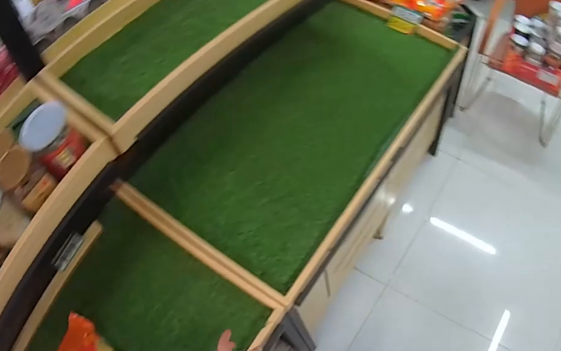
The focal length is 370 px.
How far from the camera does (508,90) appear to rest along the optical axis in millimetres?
2042

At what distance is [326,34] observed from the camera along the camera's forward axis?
1.306 m

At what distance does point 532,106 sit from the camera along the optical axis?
1952 millimetres

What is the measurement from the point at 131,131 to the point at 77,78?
0.745ft

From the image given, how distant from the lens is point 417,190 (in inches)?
71.20

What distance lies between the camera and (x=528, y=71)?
4.758 feet

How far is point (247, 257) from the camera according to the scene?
92.2cm

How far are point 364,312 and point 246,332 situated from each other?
705 mm

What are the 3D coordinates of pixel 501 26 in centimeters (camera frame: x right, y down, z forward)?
(108.6, -83.1, 158.8)

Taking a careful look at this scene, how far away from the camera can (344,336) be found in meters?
1.302

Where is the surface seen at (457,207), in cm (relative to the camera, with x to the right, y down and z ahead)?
(93.5, 15.1, 182.7)

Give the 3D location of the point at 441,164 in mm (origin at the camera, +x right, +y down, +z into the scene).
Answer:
(816, -72, 1798)

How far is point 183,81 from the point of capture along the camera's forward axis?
0.689 metres

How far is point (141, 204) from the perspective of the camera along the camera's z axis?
95.6 cm
